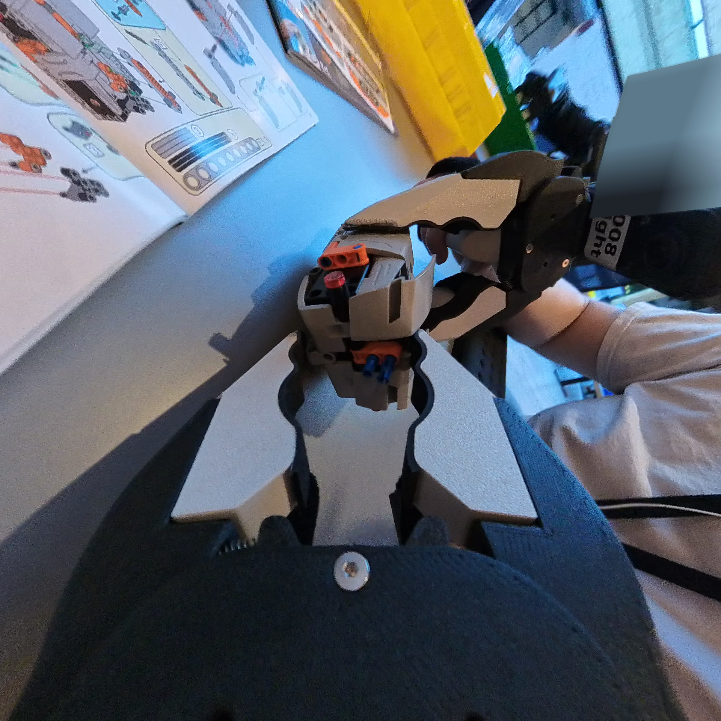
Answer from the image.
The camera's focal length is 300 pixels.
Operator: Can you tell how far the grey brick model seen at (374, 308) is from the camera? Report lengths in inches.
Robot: 5
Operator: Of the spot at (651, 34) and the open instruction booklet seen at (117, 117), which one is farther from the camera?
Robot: spot at (651, 34)
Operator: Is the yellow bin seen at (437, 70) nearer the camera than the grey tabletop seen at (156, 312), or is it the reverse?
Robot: grey tabletop
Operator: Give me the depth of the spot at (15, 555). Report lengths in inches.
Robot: 3
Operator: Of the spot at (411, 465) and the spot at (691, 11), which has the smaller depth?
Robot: spot at (411, 465)
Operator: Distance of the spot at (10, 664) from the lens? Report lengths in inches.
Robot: 3
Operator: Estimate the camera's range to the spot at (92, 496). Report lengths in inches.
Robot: 4
